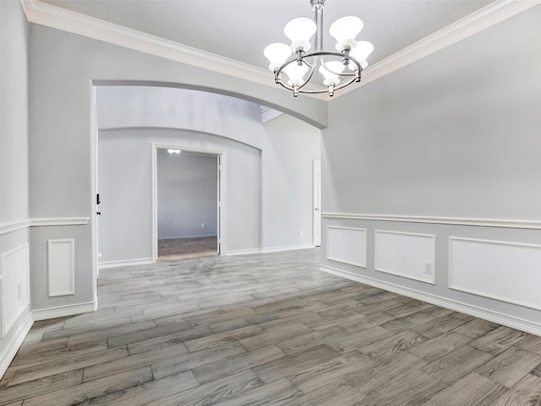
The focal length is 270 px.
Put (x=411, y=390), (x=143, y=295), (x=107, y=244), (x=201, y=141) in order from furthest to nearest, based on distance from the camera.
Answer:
(x=201, y=141) → (x=107, y=244) → (x=143, y=295) → (x=411, y=390)

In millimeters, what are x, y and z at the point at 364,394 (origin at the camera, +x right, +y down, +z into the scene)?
(502, 1026, 1486)

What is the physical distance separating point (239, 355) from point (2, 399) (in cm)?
126

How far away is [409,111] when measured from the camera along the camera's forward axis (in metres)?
3.05

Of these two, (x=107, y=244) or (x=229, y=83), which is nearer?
(x=229, y=83)

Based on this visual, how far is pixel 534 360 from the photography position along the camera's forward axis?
1833 mm

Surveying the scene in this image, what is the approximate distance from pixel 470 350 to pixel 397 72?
2.77 m

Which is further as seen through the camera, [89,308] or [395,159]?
[395,159]

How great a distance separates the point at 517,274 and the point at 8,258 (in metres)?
3.80

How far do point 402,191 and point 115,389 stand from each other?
10.1 feet

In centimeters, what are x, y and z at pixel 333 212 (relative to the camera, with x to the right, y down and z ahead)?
(91, 13, 399)

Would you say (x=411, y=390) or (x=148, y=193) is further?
(x=148, y=193)

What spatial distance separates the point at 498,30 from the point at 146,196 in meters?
4.99

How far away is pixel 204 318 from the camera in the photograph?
2.42 meters

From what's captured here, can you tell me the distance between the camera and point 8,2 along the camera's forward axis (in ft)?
5.86

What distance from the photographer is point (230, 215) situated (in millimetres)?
5613

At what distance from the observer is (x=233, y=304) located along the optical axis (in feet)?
9.13

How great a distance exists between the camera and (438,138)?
9.20 ft

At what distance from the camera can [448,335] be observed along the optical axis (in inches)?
84.9

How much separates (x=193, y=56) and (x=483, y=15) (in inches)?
108

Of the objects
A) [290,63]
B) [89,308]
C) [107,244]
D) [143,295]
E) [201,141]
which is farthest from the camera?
[201,141]

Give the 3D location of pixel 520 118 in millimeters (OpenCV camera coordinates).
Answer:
(2029, -686, 2282)

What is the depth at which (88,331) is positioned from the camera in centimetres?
215
